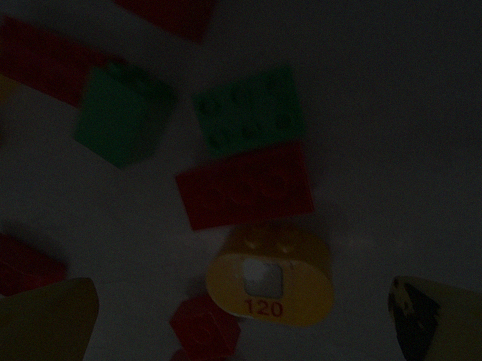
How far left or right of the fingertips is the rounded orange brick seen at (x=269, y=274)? 1.4 centimetres right.
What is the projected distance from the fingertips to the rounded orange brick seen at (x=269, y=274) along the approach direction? 4.0 centimetres.
